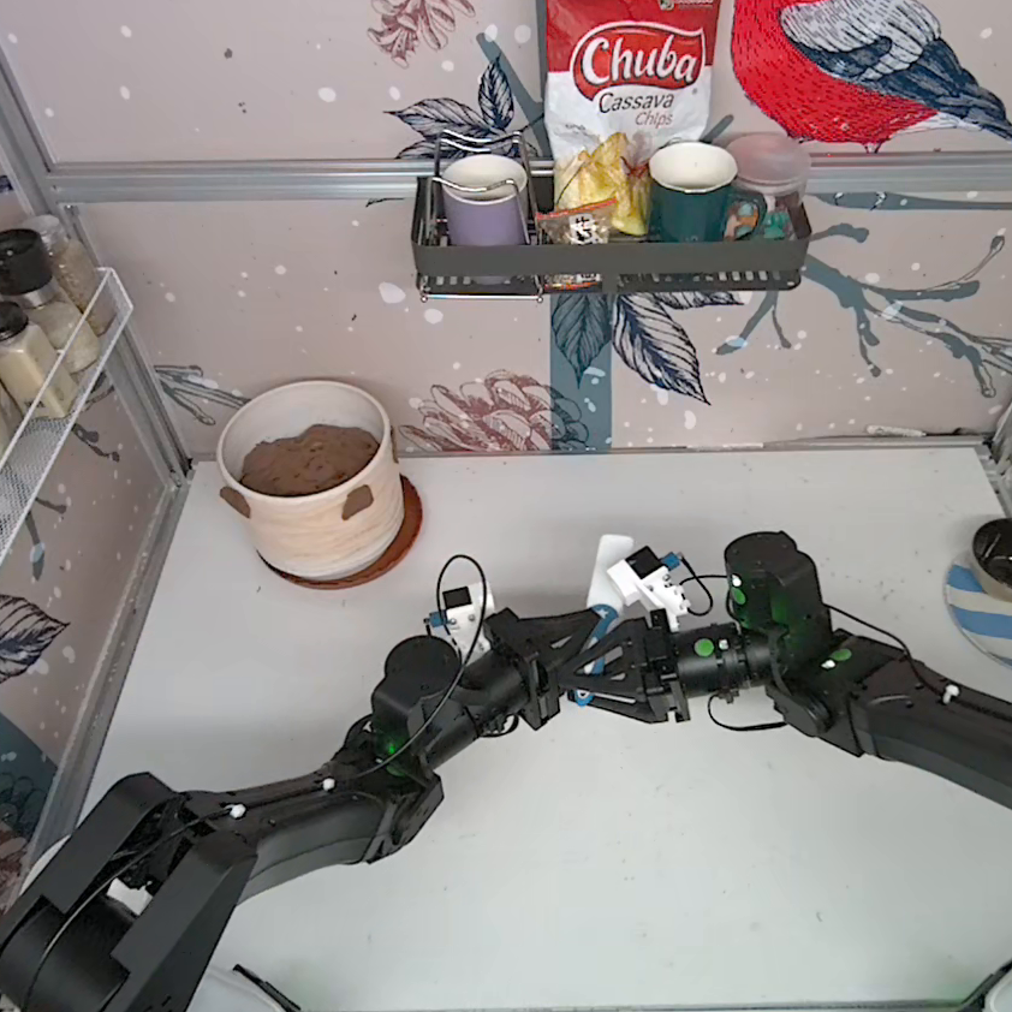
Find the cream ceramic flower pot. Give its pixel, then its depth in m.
(311, 470), 1.068 m
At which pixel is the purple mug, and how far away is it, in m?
(484, 197), 0.818 m
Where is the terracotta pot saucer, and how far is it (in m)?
(412, 509), 1.145 m
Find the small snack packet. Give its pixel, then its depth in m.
(575, 226), 0.860 m
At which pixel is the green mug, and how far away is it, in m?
(692, 184), 0.810 m
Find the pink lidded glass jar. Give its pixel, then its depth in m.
(772, 165), 0.862 m
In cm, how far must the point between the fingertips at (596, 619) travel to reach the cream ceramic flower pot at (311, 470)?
45.1
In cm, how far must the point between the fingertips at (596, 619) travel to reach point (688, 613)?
9.0
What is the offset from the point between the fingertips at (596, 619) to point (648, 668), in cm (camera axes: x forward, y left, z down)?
-10.1, -3.6, 2.9
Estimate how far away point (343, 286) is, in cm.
109.5
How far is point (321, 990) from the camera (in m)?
0.813
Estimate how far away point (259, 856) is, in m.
0.471
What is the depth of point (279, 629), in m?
1.061
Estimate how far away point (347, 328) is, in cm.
113.8
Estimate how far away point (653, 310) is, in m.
1.144
